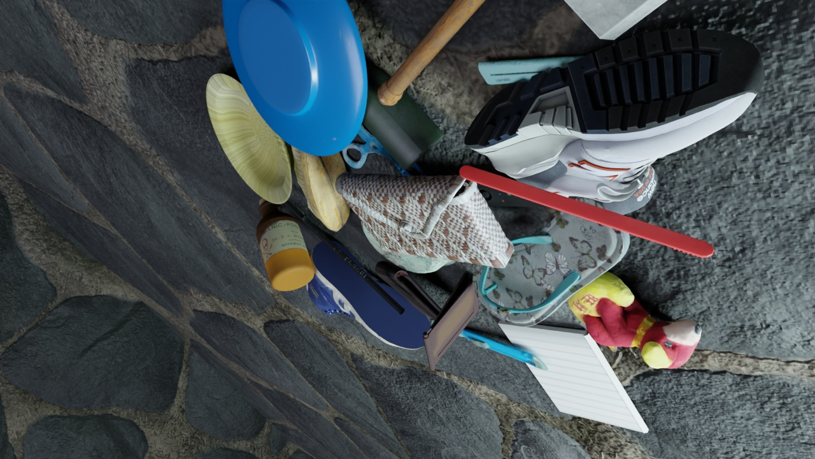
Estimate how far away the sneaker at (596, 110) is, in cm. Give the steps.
Opposite edges: (475, 151), (752, 45)
Physical size parallel to the image plane ≈ 22.8 cm
Size in pixels = √((752 − 475)² + (151 − 45)²) = 297 px
Focal length ≈ 580 px
Distance = focal length × physical size / size in pixels = 580 × 22.8 / 297 = 44.5 cm
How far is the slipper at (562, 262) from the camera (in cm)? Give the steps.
Opposite edges: (490, 313), (602, 225)
Physical size parallel to the image plane ≈ 15.5 cm
Size in pixels = √((602 − 490)² + (313 − 225)²) = 142 px
Distance = focal length × physical size / size in pixels = 580 × 15.5 / 142 = 63.3 cm
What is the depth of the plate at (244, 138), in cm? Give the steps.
Opposite edges: (206, 85), (290, 197)
Physical size parallel to the image plane ≈ 18.7 cm
Size in pixels = √((290 − 206)² + (197 − 85)²) = 140 px
Distance = focal length × physical size / size in pixels = 580 × 18.7 / 140 = 77.5 cm
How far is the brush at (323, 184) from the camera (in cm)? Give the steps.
Opposite edges: (292, 147), (338, 230)
Physical size parallel to the image plane ≈ 12.5 cm
Size in pixels = √((338 − 292)² + (230 − 147)²) = 95 px
Distance = focal length × physical size / size in pixels = 580 × 12.5 / 95 = 76.3 cm
